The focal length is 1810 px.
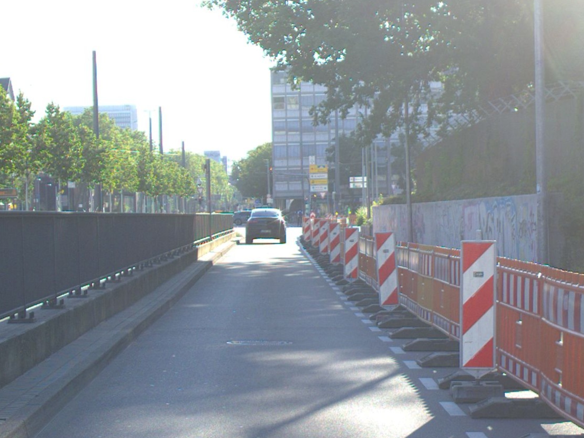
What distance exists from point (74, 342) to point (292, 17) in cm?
3824

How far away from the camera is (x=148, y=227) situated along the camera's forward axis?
30.8 m

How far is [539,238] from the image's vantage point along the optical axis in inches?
1281

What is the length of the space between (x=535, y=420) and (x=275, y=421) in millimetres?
1931

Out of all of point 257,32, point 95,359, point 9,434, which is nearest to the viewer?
point 9,434

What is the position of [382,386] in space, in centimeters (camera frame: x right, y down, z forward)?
(81, 149, 1624)

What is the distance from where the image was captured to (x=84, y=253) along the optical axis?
67.5 ft

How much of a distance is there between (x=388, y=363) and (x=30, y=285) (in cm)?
424

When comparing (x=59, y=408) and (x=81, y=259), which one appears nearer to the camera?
(x=59, y=408)

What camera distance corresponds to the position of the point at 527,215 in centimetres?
3392

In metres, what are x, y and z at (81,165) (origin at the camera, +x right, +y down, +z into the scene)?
(-8.99, -2.29, 77.47)

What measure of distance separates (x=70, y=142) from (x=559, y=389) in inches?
2575

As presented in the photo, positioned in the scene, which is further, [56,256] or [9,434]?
[56,256]

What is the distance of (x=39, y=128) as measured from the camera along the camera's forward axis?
57770 mm

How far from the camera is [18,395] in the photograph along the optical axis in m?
13.8

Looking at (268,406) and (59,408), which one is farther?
(268,406)

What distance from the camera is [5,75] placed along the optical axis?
190ft

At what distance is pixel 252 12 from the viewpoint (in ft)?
217

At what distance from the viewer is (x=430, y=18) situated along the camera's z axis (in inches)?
2394

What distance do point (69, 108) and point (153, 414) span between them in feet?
211

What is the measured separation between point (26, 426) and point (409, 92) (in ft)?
136

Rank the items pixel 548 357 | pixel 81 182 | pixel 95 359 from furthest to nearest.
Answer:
1. pixel 81 182
2. pixel 95 359
3. pixel 548 357

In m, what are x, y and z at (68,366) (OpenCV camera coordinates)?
(-2.05, 1.34, 16.57)
